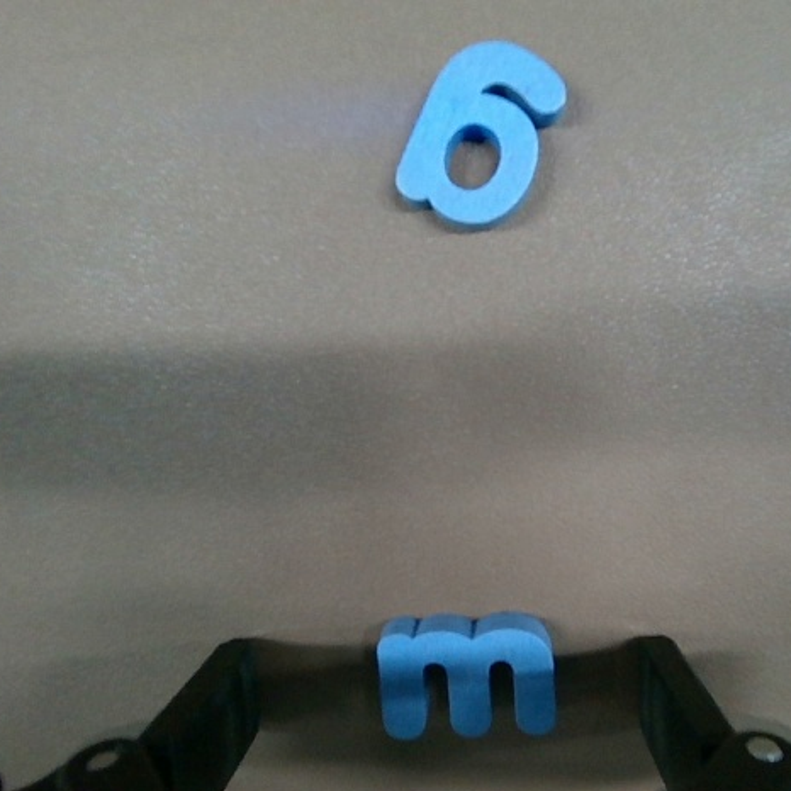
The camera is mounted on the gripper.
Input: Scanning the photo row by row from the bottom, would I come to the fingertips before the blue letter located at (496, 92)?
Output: yes
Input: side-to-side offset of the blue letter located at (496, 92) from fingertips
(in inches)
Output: 0.4 to the right
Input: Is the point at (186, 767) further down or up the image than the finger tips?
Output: down
